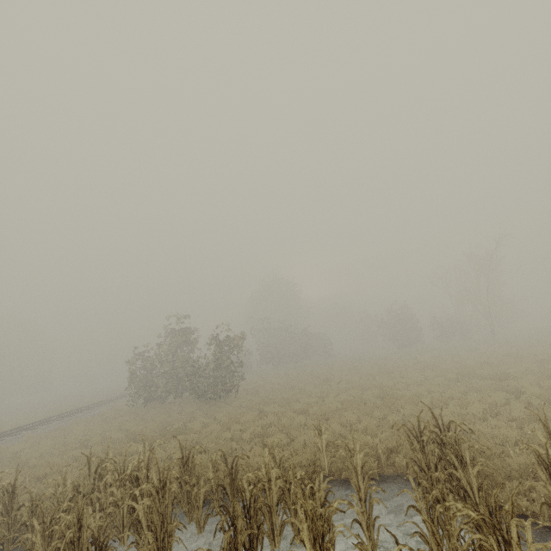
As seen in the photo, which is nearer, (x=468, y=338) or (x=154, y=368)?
(x=154, y=368)

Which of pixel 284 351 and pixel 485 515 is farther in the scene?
pixel 284 351

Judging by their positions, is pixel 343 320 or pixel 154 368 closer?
pixel 154 368

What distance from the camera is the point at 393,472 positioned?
733 cm

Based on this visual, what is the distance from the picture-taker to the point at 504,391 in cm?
1135

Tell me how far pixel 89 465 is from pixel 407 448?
836cm

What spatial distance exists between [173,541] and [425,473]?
488 cm

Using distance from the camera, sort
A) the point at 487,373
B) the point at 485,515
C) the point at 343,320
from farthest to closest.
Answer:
the point at 343,320 → the point at 487,373 → the point at 485,515

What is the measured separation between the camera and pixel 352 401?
43.7ft

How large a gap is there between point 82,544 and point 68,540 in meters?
0.42

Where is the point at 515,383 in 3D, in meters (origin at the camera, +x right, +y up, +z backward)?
(10.29, -4.64, -11.82)

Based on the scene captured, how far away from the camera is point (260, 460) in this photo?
8375mm

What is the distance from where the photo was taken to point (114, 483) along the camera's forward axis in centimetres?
638

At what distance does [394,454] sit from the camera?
25.9ft

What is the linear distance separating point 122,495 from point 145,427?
9564 mm

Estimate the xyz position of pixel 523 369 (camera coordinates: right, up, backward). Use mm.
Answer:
(12782, -4868, -14227)

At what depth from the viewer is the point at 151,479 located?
6281 mm

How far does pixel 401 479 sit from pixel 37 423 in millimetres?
27156

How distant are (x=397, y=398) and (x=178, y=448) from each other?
9518 mm

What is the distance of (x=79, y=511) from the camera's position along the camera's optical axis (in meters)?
5.13

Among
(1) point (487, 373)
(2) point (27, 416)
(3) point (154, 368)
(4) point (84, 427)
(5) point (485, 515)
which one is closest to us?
(5) point (485, 515)
